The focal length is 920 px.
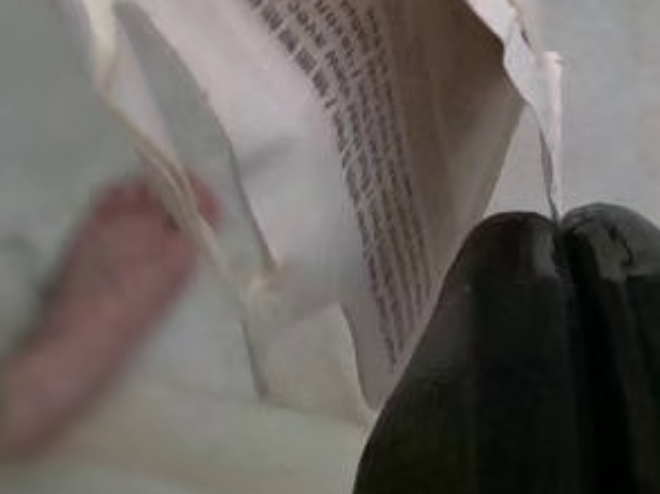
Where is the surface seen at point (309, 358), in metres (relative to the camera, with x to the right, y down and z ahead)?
(-0.012, 0.078, 0.661)

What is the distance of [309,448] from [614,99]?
0.33 m

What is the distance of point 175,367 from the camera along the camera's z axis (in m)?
0.69

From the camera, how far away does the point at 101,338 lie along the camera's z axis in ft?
2.18

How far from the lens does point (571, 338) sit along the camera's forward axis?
6.8 centimetres

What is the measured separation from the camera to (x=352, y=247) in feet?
0.40

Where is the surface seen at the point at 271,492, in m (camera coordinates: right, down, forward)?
(-0.038, 0.172, 0.671)

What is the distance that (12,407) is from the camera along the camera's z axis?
0.64 m

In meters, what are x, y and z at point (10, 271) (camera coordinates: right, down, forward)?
(-0.231, 0.016, 0.724)

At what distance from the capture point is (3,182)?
2.395 feet

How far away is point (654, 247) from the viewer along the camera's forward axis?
0.254ft

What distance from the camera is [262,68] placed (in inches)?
4.26

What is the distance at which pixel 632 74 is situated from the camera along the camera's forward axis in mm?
599
